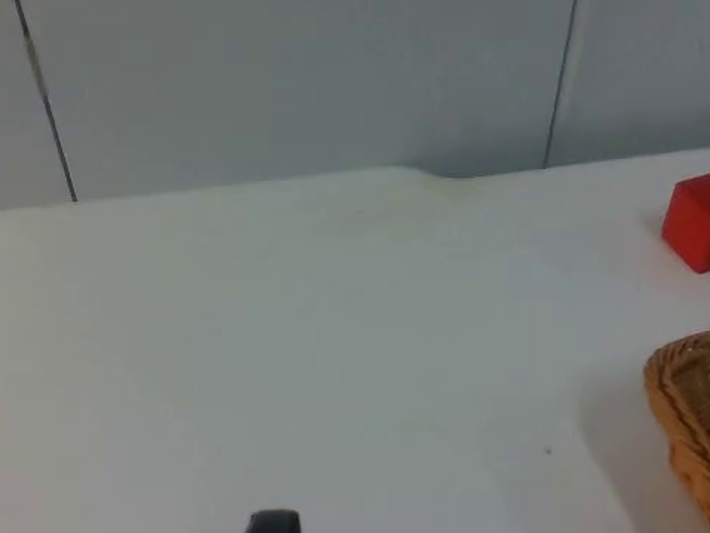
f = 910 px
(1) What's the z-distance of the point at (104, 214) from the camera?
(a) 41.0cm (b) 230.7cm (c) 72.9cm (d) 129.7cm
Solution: c
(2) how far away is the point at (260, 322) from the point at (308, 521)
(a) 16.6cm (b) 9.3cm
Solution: a
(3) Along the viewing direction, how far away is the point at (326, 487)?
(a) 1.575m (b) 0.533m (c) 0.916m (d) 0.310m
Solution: b
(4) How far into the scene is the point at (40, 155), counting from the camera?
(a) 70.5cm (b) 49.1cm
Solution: a
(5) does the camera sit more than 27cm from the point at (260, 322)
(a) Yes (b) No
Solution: a
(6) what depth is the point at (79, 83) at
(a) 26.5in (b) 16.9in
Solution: a
